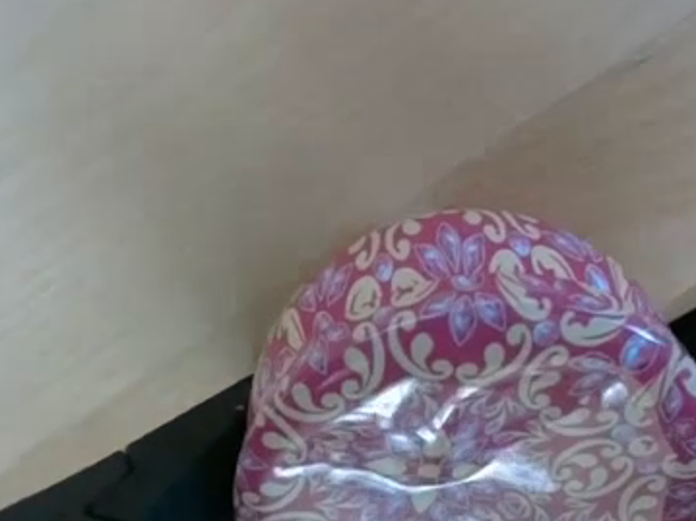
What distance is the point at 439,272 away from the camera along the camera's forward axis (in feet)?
0.227

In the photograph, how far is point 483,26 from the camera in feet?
0.286

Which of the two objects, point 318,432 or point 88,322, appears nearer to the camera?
point 318,432

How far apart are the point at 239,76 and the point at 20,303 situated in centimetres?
5.2

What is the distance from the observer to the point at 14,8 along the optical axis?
8.7 cm

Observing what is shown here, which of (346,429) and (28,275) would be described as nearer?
(346,429)

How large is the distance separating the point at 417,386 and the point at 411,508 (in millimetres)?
17

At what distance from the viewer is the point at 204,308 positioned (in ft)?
0.348

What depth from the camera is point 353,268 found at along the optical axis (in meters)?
0.077

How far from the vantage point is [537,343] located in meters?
0.064

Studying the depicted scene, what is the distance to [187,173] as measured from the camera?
0.096 m

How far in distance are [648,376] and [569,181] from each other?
4.0 cm

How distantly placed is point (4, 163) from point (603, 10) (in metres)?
0.088

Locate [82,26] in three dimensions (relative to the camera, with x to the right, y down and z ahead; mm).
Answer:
(-35, -31, 88)

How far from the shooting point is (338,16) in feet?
0.285

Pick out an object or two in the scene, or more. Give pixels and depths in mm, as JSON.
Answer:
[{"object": "low round pink patterned holder", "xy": [479, 432], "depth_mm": 68}]

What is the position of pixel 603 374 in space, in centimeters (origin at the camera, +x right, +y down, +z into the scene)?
(2.8, 1.2, 6.5)
